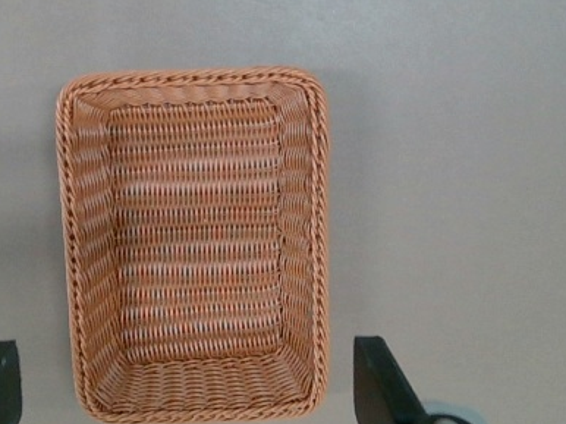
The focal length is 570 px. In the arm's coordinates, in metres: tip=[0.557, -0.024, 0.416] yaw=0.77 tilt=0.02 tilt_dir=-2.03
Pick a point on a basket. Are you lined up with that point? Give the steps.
Basket: pixel (194, 169)
Where the gripper would land: (219, 151)
Offset right in the picture ≈ -0.026 m
Offset up in the picture ≈ -0.018 m
Picture right, in the arm's axes = (cos(yaw), sin(yaw)) = (cos(0.77), sin(0.77)) = (0.718, 0.696)
Picture up, in the arm's axes = (-sin(yaw), cos(yaw)) = (-0.696, 0.718)
Move = offset right × picture right + offset up × picture up = -0.026 × (0.718, 0.696) + (-0.018) × (-0.696, 0.718) = (-0.006, -0.031) m
New position = tip + move = (0.557, -0.024) + (-0.006, -0.031) = (0.551, -0.055) m
Length of the move = √((-0.006)² + (-0.031)²) = 0.032 m
Lined up (within 0.02 m)? 0.032 ≥ 0.02, so no
